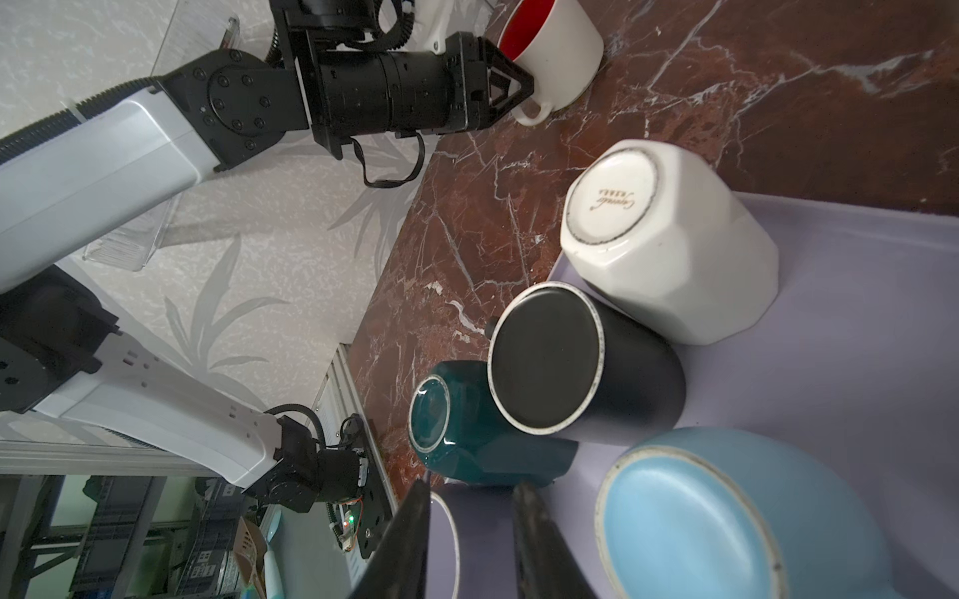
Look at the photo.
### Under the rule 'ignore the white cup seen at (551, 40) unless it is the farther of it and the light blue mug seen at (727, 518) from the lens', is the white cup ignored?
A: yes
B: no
B

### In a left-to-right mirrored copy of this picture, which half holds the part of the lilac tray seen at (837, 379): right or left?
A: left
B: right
A

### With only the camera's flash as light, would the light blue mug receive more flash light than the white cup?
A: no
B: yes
B

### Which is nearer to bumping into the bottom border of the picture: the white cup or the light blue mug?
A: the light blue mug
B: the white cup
A

